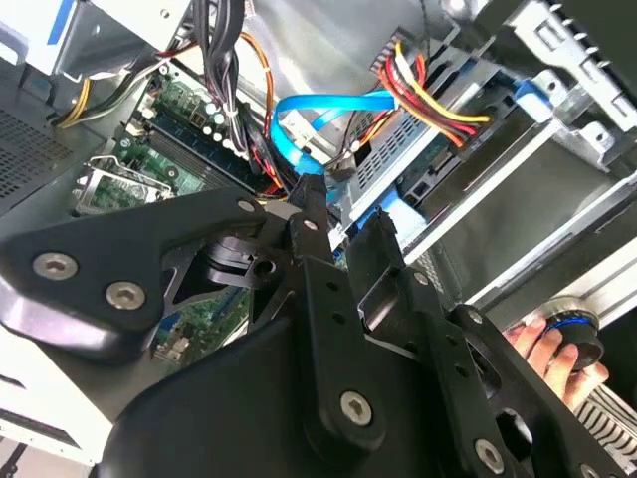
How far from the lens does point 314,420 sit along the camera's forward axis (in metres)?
0.061

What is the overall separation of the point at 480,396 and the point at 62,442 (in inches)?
12.73

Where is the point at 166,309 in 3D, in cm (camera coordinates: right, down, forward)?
(-3.5, 1.7, 9.3)

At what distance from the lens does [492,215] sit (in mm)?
276

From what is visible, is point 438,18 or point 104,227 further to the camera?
point 438,18

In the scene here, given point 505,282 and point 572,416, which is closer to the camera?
point 572,416

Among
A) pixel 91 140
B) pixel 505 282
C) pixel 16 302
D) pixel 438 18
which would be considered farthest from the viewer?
pixel 91 140

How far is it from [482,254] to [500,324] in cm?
6.4

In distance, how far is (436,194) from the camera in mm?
199

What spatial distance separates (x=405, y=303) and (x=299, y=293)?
0.114ft

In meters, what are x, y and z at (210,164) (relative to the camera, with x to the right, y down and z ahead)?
(-0.086, -0.059, 0.319)

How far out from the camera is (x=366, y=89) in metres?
0.316

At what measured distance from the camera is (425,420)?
2.98 inches

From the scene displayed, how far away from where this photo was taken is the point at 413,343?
9.6cm

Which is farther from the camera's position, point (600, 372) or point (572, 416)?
point (600, 372)

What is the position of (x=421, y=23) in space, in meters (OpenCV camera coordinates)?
(0.078, -0.160, 0.292)

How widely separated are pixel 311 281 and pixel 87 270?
1.71 inches

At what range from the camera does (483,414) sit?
0.245 feet

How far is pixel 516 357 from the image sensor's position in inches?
4.15

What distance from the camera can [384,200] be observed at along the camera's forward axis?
206 millimetres

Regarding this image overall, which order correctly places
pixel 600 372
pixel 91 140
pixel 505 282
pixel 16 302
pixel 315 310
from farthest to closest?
pixel 600 372
pixel 91 140
pixel 505 282
pixel 315 310
pixel 16 302

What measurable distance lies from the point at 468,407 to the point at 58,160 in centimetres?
31.2

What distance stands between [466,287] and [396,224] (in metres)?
0.092
